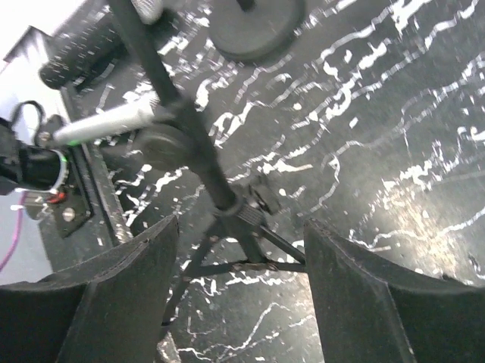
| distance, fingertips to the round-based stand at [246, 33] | 25.9 centimeters |
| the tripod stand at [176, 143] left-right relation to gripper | left |
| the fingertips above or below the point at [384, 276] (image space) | above |
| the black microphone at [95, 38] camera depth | 41.8 centimeters |
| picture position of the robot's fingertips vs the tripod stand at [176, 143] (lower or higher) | lower |
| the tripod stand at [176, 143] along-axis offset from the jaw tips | 1.1 centimeters |
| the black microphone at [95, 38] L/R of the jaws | left |
